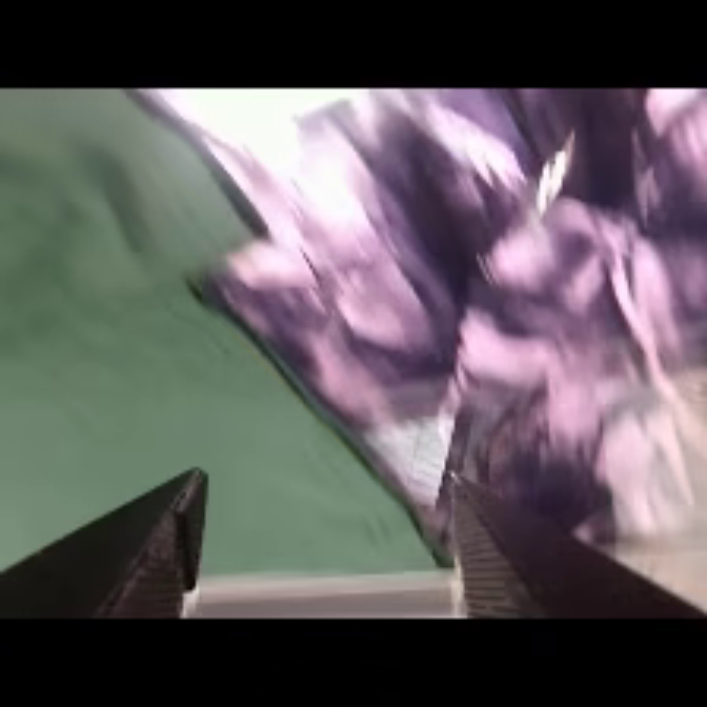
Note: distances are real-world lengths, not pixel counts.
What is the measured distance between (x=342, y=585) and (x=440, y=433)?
5.23 inches

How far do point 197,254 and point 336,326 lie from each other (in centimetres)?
5.6

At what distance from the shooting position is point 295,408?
298mm

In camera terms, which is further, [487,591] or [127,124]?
[127,124]

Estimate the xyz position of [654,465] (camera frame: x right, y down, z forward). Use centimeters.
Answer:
(12.9, 2.7, 26.9)

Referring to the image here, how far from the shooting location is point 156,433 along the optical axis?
1.099 ft

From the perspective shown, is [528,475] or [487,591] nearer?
[487,591]

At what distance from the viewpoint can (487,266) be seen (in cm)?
22.9

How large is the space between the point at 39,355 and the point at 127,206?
0.325 ft

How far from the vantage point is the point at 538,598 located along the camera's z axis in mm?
116

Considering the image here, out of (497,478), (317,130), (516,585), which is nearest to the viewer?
(516,585)

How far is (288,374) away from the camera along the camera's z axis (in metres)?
0.285

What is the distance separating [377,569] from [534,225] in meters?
0.205

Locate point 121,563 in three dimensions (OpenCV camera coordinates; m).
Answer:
(-0.029, 0.027, 0.114)

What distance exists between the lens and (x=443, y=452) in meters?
0.293

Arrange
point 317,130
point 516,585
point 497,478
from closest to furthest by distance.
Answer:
point 516,585 < point 317,130 < point 497,478

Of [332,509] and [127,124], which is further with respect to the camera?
[332,509]

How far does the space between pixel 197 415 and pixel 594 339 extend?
16.6 cm

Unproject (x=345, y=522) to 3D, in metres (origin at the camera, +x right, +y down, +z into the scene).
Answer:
(0.018, 0.062, 0.344)

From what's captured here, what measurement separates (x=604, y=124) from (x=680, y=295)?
60 mm

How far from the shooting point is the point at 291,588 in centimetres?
39.8

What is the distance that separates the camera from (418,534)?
336 mm

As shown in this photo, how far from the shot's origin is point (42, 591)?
102 mm
